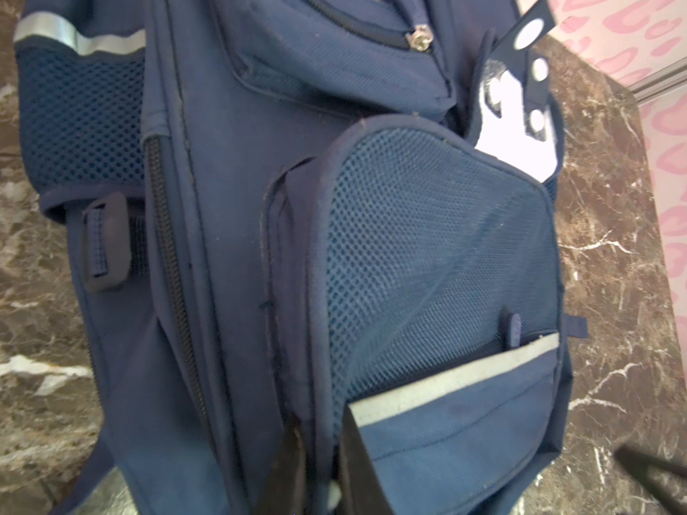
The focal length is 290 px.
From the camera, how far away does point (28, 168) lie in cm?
11.1

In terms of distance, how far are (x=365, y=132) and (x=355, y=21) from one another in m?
0.092

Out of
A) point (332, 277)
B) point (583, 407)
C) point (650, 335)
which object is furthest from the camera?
point (650, 335)

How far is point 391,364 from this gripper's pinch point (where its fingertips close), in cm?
3.3

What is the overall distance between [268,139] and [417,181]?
6.2 centimetres

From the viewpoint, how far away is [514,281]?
172 millimetres

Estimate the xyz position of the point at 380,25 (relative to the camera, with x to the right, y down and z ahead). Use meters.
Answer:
(0.019, -0.117, 0.158)

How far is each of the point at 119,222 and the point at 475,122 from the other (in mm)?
196

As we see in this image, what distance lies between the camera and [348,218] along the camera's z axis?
0.088 metres

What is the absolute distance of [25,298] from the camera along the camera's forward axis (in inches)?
5.37

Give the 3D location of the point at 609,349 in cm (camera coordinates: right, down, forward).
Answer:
(35.4, 11.6, 41.8)

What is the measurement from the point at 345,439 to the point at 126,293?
0.345 feet

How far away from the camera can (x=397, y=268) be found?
10.2cm

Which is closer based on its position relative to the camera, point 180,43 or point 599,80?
point 180,43

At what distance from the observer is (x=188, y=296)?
93 mm

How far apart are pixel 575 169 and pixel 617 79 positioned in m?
0.331

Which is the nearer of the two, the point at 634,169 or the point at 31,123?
the point at 31,123

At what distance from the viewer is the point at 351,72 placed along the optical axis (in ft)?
0.422

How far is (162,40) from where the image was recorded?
0.100 metres

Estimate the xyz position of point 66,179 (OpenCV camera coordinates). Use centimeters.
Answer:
(-11.9, -3.2, 11.4)

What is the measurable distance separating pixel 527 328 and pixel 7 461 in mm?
284

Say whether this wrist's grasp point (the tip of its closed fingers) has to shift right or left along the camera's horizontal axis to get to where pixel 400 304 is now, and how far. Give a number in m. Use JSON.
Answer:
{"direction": "right", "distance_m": 0.029}

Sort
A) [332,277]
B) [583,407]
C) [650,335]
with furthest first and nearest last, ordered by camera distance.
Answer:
1. [650,335]
2. [583,407]
3. [332,277]

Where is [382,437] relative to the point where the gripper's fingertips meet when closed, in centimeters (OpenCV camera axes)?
(2.3, 1.1, 1.3)

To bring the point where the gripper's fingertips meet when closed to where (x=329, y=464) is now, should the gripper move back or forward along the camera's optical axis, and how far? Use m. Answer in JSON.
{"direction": "back", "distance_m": 0.019}

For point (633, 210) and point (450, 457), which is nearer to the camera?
point (450, 457)

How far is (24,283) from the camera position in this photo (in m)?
0.137
